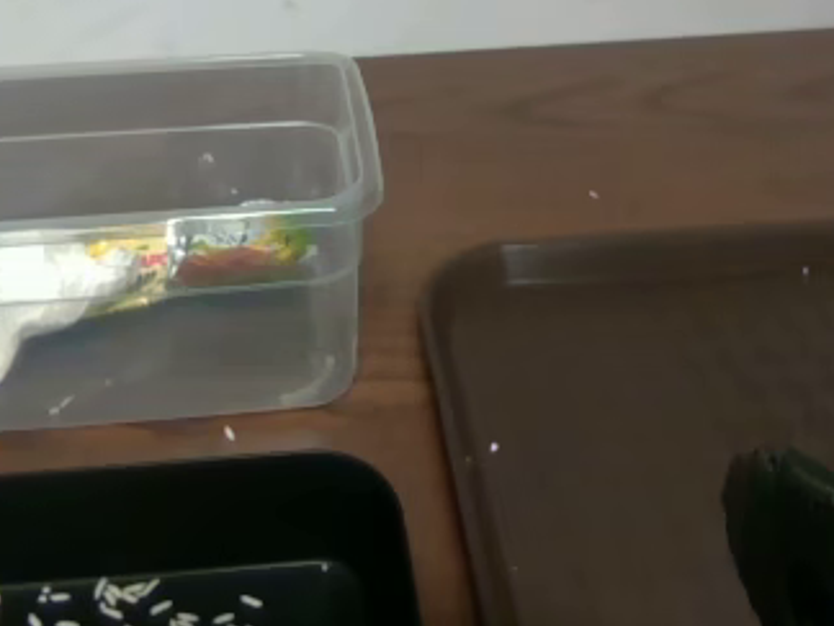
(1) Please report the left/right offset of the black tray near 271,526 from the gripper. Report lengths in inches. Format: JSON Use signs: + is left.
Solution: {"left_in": 0.8}
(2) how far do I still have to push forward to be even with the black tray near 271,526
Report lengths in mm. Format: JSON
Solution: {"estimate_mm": 119}
